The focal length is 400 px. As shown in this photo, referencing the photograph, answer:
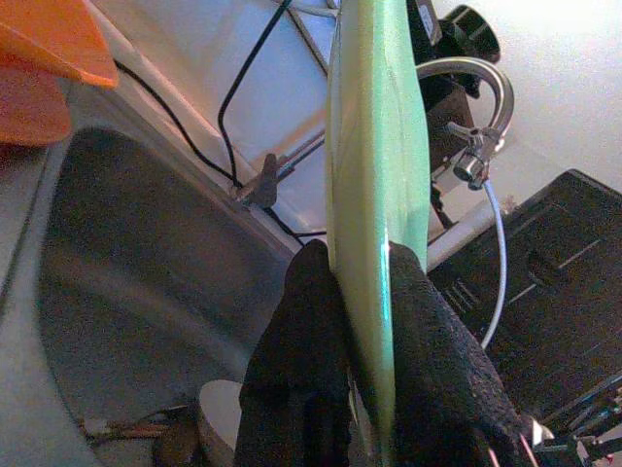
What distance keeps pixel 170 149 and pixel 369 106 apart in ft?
1.356

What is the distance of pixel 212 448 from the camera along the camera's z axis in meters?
0.437

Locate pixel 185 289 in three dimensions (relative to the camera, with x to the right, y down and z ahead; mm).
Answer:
(-171, 73, 538)

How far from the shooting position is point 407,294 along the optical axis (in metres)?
0.067

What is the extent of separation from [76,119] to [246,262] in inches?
11.58

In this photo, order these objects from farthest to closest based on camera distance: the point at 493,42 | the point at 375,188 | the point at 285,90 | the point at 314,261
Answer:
the point at 493,42 → the point at 285,90 → the point at 314,261 → the point at 375,188

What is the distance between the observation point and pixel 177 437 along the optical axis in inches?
16.96

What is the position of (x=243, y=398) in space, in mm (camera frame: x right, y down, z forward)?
(-11, 26, 63)

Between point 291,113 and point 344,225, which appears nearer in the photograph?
point 344,225

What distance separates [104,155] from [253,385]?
1.173 feet

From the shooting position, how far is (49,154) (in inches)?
9.26

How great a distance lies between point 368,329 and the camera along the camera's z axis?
64mm

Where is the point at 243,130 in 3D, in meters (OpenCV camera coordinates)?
(-0.091, -0.143, 0.533)

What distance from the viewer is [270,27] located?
0.386 metres

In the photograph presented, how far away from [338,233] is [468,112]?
687 mm

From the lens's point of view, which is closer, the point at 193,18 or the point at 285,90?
the point at 193,18

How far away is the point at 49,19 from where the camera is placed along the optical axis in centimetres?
24.1

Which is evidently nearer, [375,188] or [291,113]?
[375,188]

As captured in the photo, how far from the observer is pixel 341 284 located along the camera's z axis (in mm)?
74

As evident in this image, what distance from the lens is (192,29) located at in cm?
43.5

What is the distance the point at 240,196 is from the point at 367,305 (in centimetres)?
48.4

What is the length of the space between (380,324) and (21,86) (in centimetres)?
26.2

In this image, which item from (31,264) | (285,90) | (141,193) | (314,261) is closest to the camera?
(314,261)
